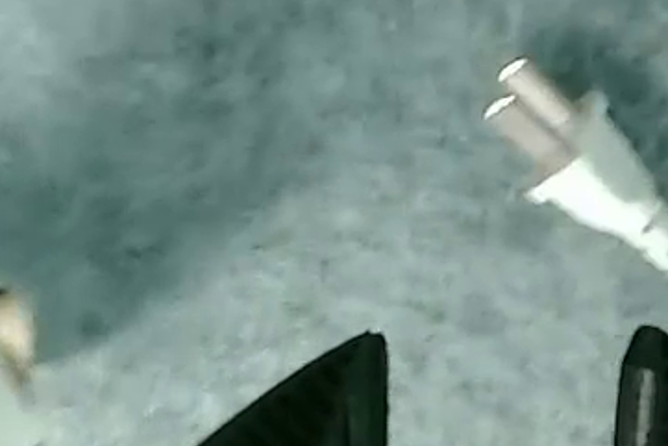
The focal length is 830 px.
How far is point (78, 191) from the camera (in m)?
0.181
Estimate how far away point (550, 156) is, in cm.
16.0
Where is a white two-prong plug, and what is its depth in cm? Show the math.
Position in the image: (591, 173)
Endpoints: (551, 201), (631, 148)
Span in pixels = √((631 − 551)² + (201 − 148)²) = 96 px
True span ≈ 1.9 cm
Distance from the camera = focal length × true span / span in pixels = 830 × 1.9 / 96 = 16.4 cm
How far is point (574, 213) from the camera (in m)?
0.161
